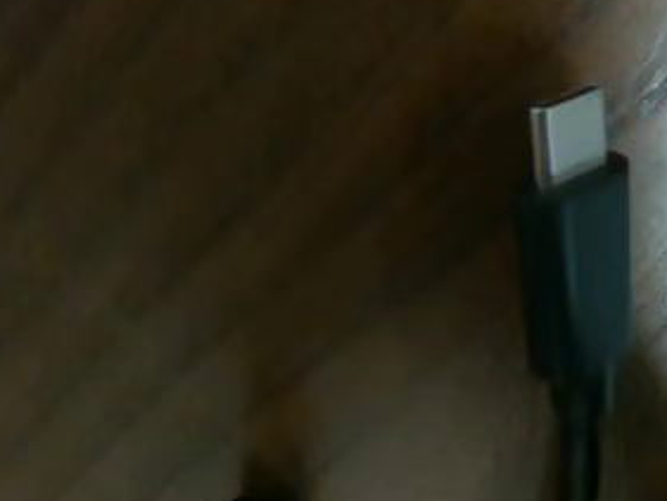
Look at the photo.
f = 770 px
1 inch — is the spot at x=532, y=91 closer than that to the camera? Return a boolean. -> False
Which one is farther, camera-wise: the spot at x=468, y=62 or the spot at x=169, y=440? -> The spot at x=169, y=440
Depth of the spot at x=15, y=407 from the viewer? Round it. -> Around 4 inches
Estimate the camera's range to the spot at x=179, y=172. Round it. -> Around 3 inches
